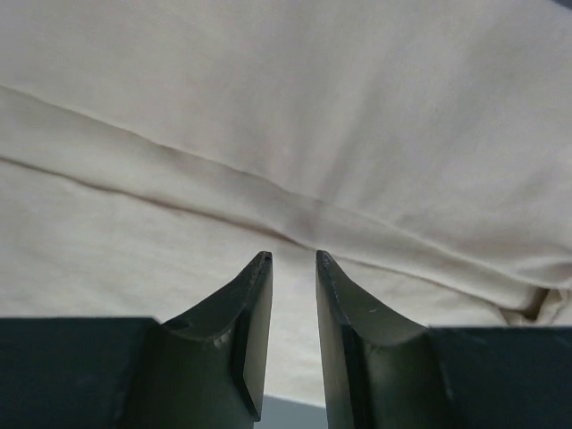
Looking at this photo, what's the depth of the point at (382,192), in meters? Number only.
0.159
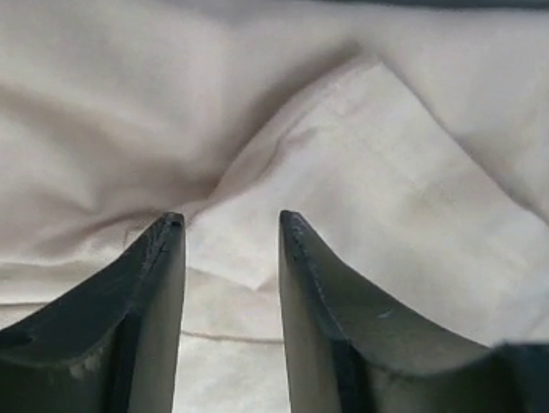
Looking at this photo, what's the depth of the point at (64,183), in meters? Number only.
0.197
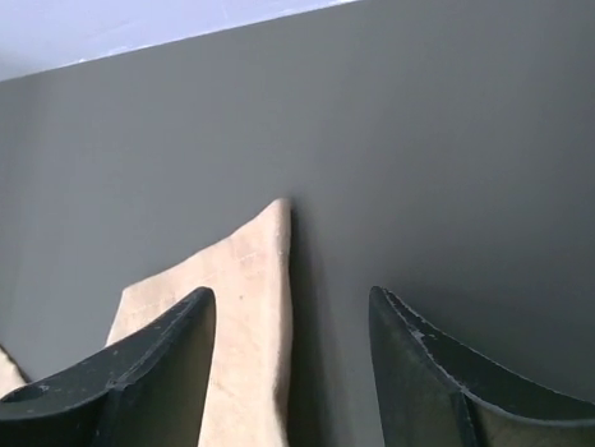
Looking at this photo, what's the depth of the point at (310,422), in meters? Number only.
0.164
